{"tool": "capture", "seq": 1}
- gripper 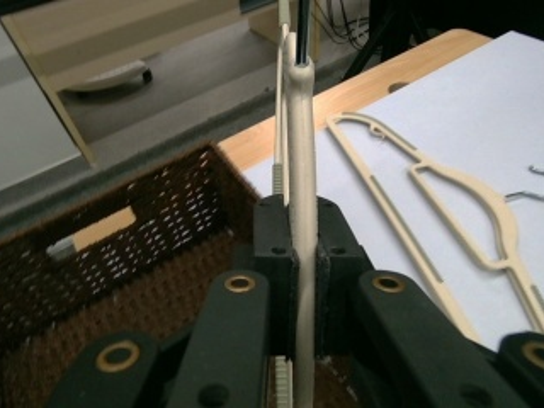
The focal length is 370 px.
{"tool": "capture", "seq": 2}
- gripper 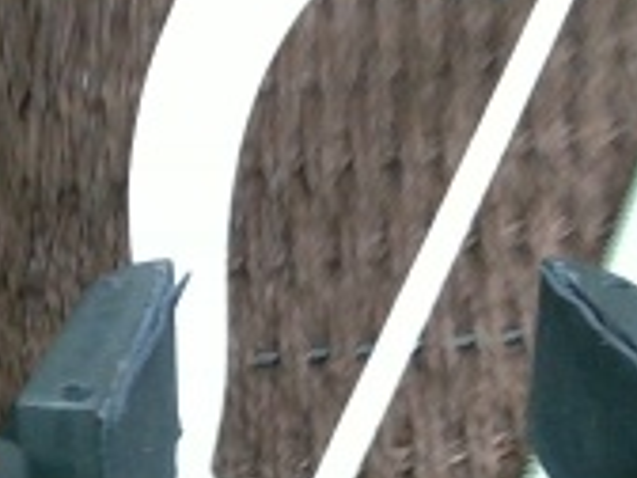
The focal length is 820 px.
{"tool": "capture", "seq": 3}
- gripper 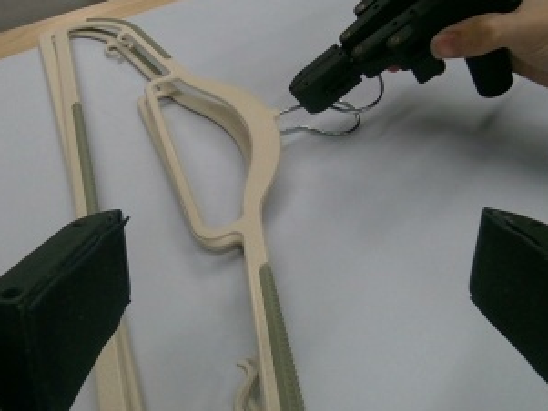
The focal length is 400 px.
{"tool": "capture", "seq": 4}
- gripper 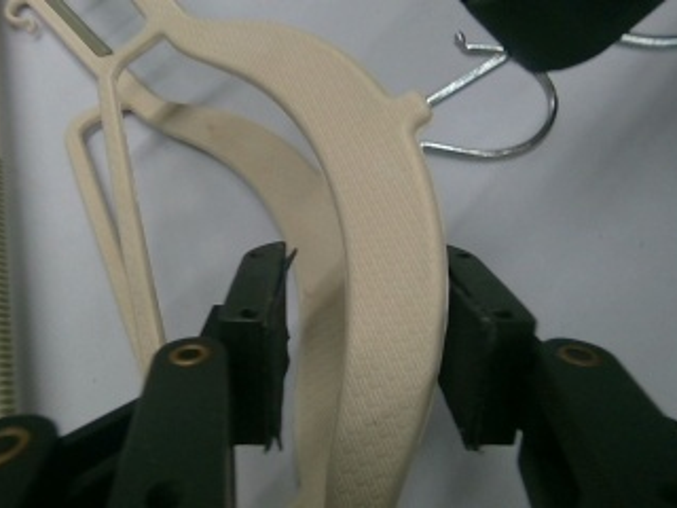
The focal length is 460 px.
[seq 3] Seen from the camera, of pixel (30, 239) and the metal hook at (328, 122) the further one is the metal hook at (328, 122).
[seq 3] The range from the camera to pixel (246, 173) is 9.8 in.
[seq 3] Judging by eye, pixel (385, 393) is 6.7 in from the camera.
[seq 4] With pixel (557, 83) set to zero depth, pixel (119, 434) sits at -3.4 in.
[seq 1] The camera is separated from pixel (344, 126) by 20.7 in.
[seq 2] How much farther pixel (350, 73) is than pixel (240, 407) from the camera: 1.5 in.
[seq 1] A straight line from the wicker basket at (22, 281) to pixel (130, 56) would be 48.5 in long.
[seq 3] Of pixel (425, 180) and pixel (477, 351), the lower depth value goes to pixel (477, 351).
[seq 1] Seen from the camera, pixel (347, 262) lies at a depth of 3.0 in.
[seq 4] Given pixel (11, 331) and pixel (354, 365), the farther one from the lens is pixel (11, 331).
